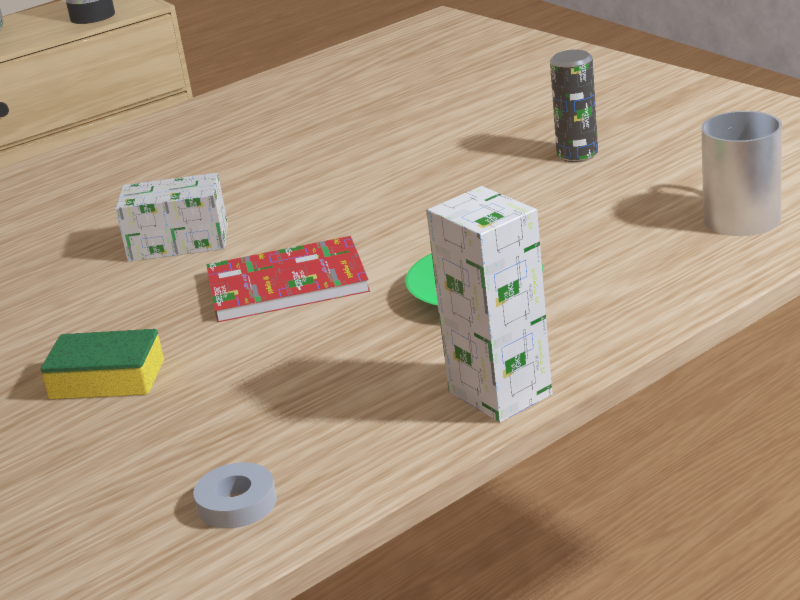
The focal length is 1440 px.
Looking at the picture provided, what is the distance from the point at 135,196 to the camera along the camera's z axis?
5.637 ft

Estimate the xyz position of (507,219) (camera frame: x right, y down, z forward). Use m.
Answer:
(0.094, -0.071, 1.259)

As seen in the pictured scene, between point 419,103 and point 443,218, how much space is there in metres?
0.82

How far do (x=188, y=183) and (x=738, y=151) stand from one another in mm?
647

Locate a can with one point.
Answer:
(574, 105)

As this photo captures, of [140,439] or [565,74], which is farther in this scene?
[565,74]

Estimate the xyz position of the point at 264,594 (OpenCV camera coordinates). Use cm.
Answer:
(-11.1, 24.1, 117.4)

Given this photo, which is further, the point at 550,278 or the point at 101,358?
the point at 550,278

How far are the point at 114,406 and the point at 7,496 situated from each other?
0.516 ft

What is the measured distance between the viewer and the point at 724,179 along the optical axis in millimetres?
1574

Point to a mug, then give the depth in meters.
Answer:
[742,172], 1.561 meters

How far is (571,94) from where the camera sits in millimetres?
1778

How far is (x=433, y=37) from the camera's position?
7.610 ft

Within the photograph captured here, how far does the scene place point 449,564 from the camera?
2.51 m

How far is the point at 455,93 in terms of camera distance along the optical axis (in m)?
2.09

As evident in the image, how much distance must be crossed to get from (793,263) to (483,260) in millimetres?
444

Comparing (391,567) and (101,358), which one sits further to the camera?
(391,567)

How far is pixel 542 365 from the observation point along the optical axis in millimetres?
1343

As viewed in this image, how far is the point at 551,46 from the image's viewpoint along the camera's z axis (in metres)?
2.21
